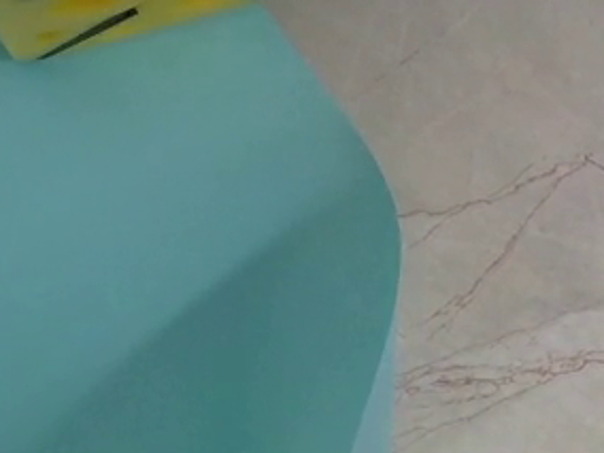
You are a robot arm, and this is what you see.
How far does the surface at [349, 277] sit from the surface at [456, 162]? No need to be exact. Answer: 0.03 m
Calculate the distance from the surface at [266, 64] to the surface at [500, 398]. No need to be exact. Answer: 0.07 m
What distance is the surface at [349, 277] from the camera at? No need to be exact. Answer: 0.14 m
